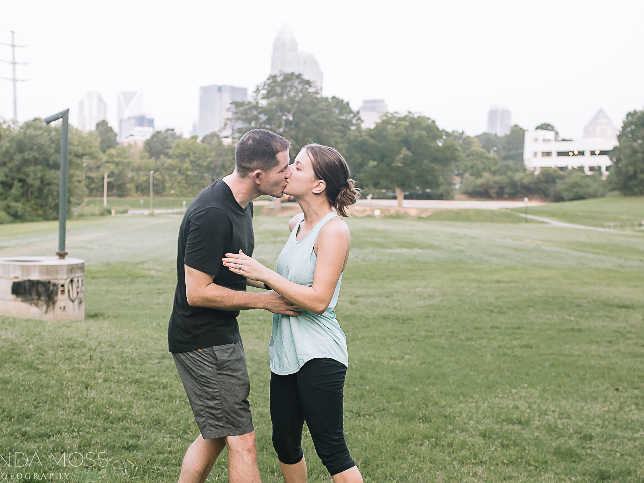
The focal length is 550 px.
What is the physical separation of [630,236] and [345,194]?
41660mm

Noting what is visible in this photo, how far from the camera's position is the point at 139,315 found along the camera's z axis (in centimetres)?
1005

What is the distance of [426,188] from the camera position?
63.1 metres

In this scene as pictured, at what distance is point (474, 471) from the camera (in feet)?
13.4

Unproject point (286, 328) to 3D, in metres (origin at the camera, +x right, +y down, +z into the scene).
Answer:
(-0.19, 0.45, 2.83)

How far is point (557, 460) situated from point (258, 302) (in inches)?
124

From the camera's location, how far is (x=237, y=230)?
9.19ft

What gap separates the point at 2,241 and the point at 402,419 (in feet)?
85.1

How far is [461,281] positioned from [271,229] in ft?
62.8

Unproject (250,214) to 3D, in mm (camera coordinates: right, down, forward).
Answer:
(-417, -154, 3170)

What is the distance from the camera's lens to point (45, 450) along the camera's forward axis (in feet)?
12.5

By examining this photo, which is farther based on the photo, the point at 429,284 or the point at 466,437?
the point at 429,284

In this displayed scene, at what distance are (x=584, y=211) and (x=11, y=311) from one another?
2464 inches

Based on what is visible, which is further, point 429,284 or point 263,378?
point 429,284

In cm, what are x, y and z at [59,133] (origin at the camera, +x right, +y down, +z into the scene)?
(-2264, -927, 4665)

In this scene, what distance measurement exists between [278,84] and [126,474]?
61680mm

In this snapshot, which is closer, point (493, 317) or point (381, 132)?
point (493, 317)

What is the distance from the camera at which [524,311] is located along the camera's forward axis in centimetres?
1162

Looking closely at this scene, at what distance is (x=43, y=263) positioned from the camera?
8.40 meters

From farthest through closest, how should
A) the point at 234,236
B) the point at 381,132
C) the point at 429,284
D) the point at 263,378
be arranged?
the point at 381,132 > the point at 429,284 > the point at 263,378 > the point at 234,236

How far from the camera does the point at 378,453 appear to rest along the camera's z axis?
4.28m

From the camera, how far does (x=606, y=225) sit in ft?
169

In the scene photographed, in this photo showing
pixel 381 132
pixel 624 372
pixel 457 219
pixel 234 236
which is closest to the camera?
pixel 234 236
